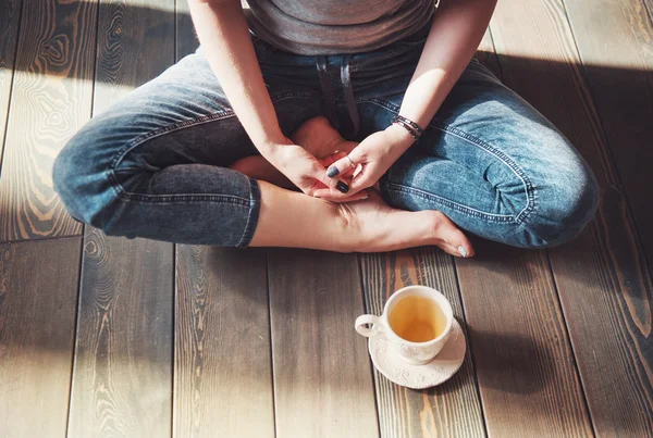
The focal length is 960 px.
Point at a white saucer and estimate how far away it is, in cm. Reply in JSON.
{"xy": [419, 372], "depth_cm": 125.7}
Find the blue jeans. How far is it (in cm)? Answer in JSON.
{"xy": [358, 97], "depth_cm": 130.6}
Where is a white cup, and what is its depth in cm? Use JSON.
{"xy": [402, 343], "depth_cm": 119.6}
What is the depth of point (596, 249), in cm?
136.1
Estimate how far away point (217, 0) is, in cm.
120.7
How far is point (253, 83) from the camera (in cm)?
124.1
